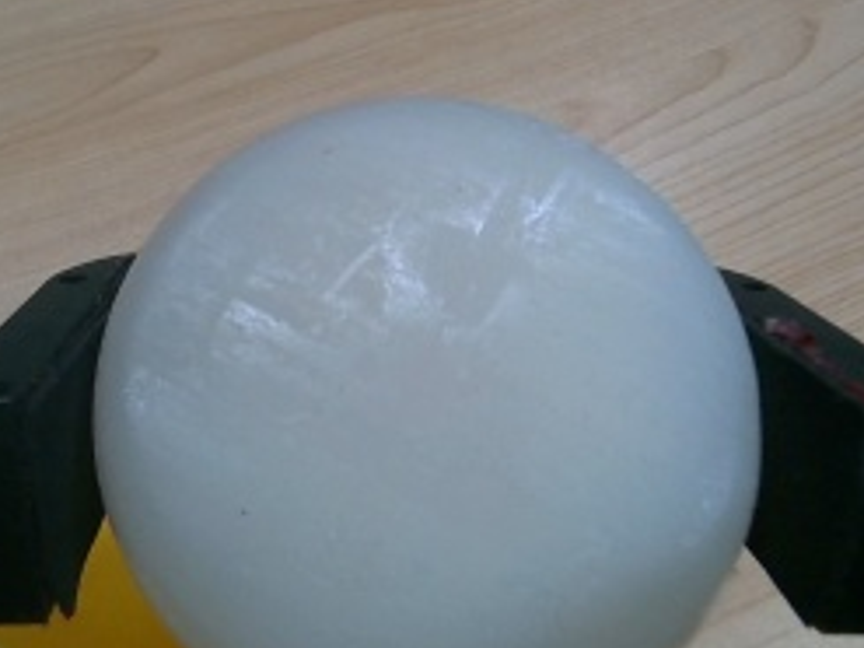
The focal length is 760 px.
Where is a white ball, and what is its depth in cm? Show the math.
Position in the image: (425, 415)
Edges: (99, 392), (753, 392)
Size in pixels = 753 - 99 = 654 px
Actual size ~ 6.3 cm
Distance = focal length * actual size / size in pixels = 760 * 6.3 / 654 = 7.3 cm
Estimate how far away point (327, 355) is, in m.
0.069
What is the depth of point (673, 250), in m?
0.076
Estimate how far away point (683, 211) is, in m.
0.197
